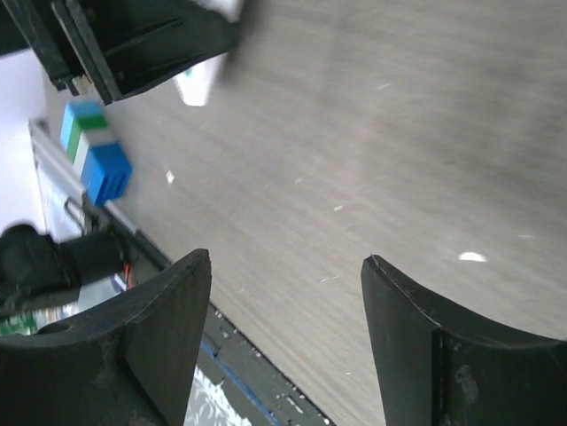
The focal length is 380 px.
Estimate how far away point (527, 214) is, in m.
0.169
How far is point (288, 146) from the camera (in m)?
0.254
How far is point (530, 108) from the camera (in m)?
0.157
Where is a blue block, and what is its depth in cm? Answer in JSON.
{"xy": [107, 169], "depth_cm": 40.4}
